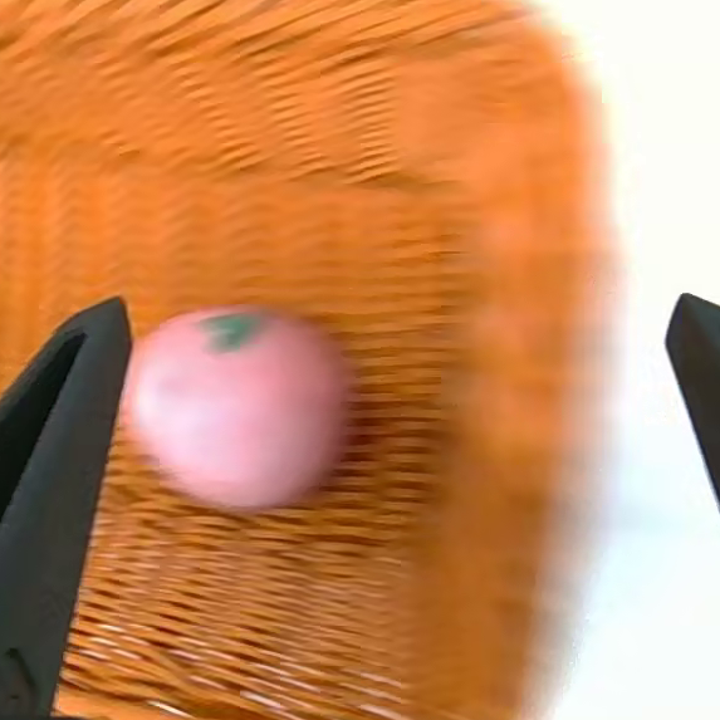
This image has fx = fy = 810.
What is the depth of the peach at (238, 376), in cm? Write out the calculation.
Physical size ≈ 6.2 cm
Edge pixels: (227, 509), (245, 305)
Apparent size = √((245 − 227)² + (509 − 305)²) = 205 px
Depth = focal length × physical size ÷ apparent size = 810 × 6.2 ÷ 205 = 24.5 cm
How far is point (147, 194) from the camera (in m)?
0.29
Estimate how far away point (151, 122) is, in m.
0.27
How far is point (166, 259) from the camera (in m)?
0.29
